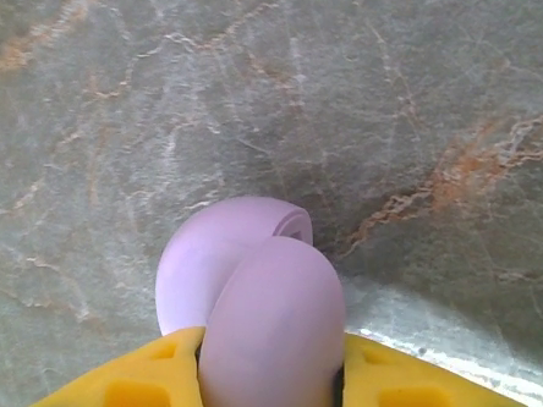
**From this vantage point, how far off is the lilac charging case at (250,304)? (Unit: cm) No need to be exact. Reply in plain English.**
The estimated depth of the lilac charging case at (250,304) from the camera is 7 cm.

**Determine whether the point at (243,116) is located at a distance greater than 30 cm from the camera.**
no

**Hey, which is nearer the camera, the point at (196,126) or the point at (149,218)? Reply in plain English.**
Of the two, the point at (196,126) and the point at (149,218), the one nearest the camera is the point at (196,126).

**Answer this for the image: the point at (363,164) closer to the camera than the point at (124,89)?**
yes

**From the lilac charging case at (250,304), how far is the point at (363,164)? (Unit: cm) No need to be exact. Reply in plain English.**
The vector from the lilac charging case at (250,304) to the point at (363,164) has a length of 4 cm.

